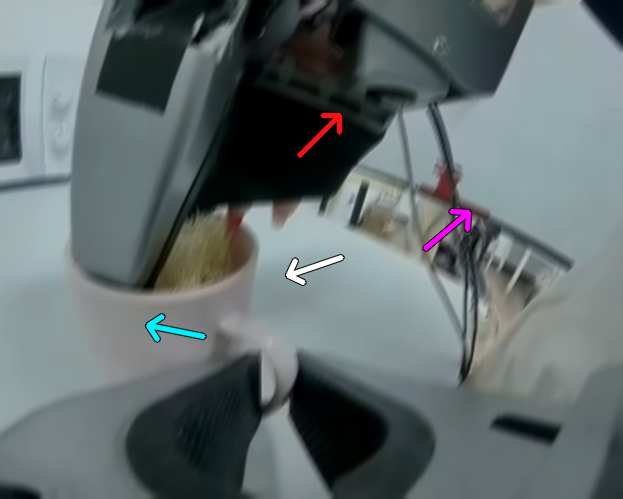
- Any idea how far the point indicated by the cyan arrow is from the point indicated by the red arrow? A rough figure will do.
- around 11 cm
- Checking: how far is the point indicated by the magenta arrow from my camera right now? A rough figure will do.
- around 64 cm
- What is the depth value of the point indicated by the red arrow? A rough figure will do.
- around 9 cm
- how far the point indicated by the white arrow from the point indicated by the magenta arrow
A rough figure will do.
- around 63 cm
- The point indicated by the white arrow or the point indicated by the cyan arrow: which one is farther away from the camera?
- the point indicated by the white arrow
